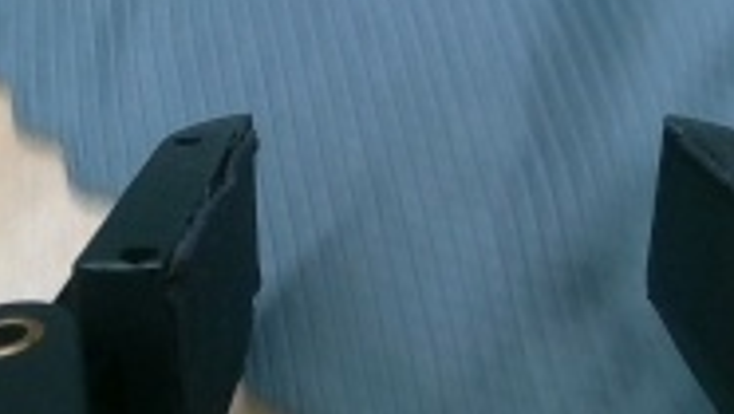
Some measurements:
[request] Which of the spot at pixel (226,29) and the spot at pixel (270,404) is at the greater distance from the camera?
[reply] the spot at pixel (226,29)
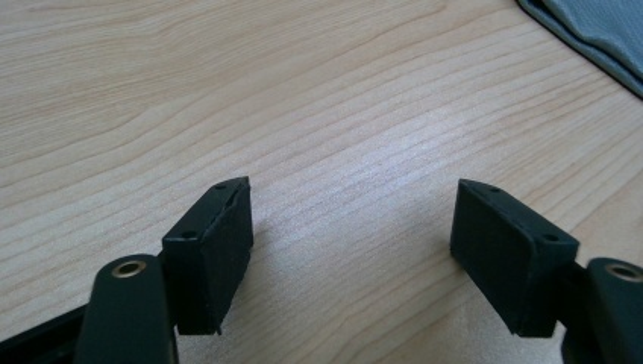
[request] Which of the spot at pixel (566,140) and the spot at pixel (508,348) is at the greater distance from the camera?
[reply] the spot at pixel (566,140)
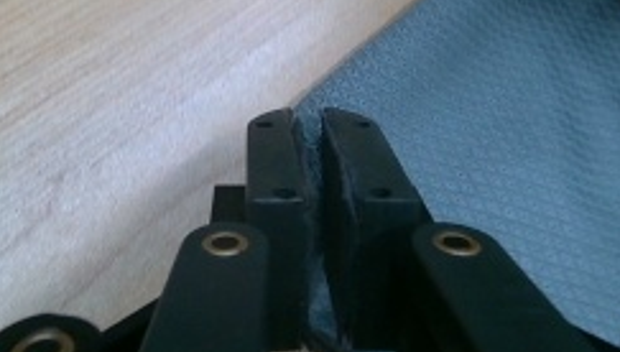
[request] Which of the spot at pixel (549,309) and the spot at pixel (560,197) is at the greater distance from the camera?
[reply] the spot at pixel (560,197)
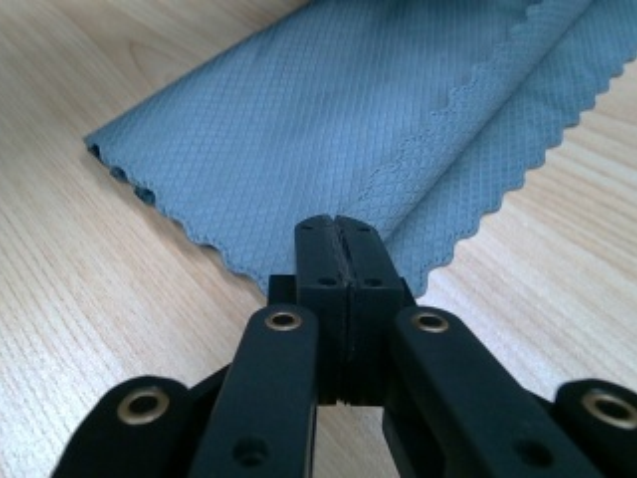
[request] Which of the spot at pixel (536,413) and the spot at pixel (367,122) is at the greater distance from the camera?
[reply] the spot at pixel (367,122)
